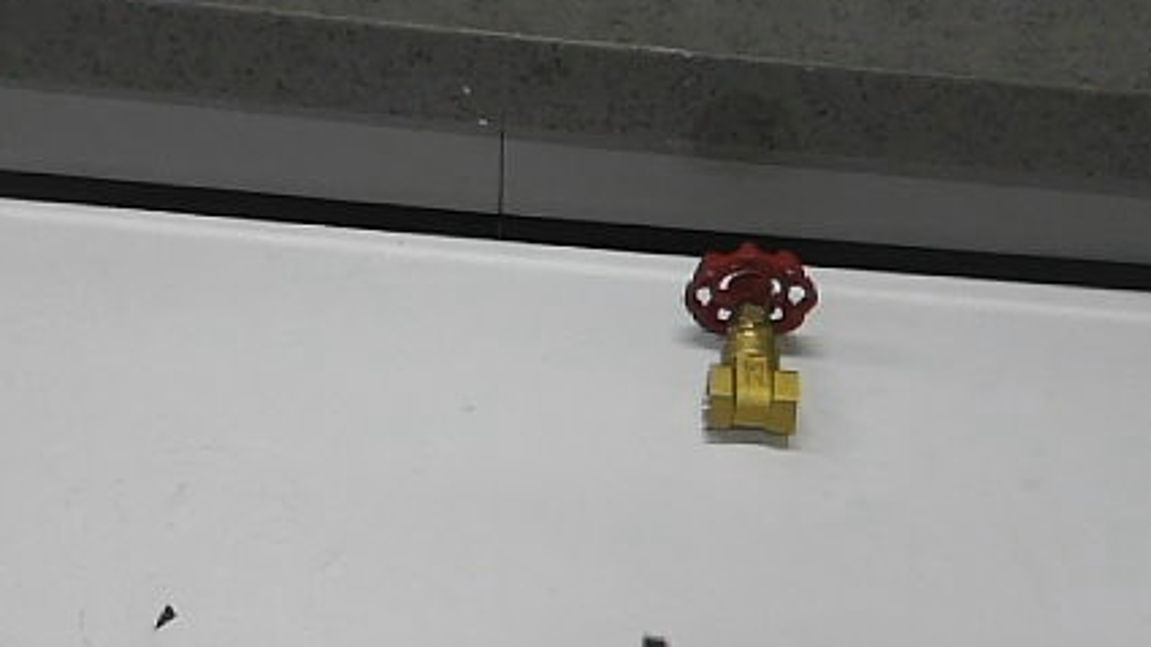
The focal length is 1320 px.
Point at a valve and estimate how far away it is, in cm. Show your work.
Location: (751, 293)
Opposite edges: (740, 426), (755, 248)
Size in the image = √((755 - 740)² + (426 - 248)²) = 179 px
Physical size ≈ 7.2 cm
Distance from the camera = focal length · physical size / size in the image = 1320 · 7.2 / 179 = 53.1 cm
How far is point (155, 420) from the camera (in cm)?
48.8
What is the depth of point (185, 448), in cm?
47.8
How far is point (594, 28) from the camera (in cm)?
53.8
